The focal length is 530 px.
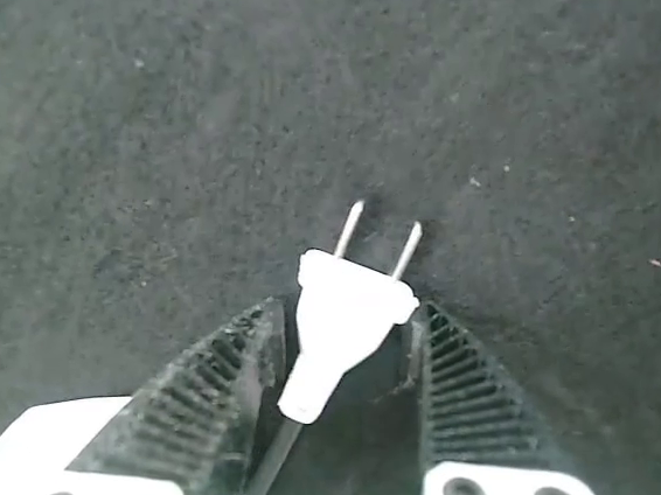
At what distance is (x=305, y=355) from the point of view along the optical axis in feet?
0.37

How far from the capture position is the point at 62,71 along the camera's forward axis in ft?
0.34

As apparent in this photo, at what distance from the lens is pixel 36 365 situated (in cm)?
12.1

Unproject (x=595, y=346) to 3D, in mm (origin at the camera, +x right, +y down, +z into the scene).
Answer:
(57, 21, 116)

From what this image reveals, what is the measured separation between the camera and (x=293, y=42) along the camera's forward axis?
99mm

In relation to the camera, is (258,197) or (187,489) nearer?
(187,489)

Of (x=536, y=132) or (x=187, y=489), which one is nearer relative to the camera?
(x=187, y=489)

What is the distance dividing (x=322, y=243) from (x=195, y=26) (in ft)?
0.16

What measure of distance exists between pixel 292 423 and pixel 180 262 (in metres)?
0.05

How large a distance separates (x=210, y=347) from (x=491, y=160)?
0.218ft

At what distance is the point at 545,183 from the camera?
0.350 ft

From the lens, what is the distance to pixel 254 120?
103mm

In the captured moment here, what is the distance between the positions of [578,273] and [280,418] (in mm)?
73

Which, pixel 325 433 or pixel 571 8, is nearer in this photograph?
pixel 571 8

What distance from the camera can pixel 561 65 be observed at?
0.10 meters

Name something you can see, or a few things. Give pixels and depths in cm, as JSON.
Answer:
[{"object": "black cloth", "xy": [126, 116], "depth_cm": 10.4}, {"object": "white two-prong plug", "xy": [341, 314], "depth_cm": 11.4}]

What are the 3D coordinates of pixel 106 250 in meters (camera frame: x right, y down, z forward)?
(-0.048, 0.001, 0.112)

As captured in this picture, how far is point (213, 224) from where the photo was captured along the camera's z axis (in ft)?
0.36
